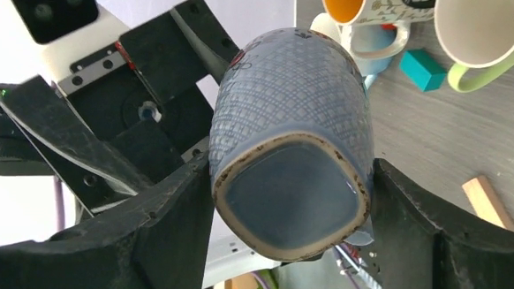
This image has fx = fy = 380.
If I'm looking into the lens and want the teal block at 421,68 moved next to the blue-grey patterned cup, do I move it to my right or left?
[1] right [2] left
1

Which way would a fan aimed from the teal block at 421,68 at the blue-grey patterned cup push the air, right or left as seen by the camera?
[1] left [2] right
1

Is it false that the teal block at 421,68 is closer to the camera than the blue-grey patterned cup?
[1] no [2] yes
2

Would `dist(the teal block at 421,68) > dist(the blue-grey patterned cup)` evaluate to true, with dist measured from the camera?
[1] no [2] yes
2

